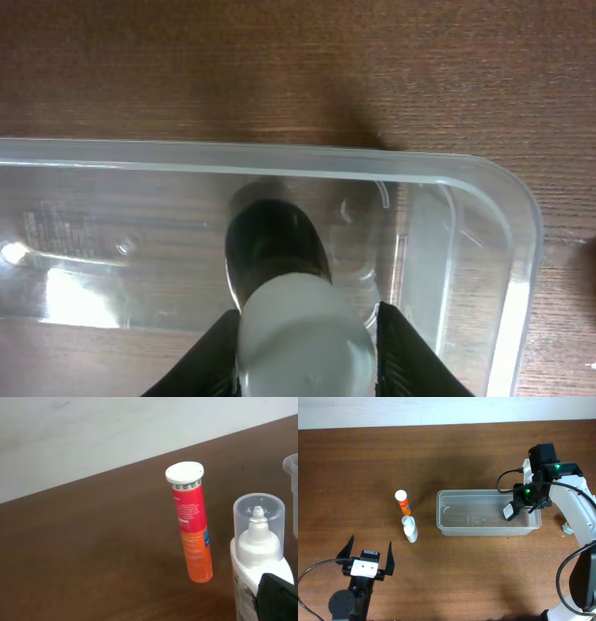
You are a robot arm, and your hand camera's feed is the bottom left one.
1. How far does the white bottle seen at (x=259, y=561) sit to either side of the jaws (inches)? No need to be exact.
3 in to the right
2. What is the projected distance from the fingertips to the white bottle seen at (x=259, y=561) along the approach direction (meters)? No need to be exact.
0.07 m
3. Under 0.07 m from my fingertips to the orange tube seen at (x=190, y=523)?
no
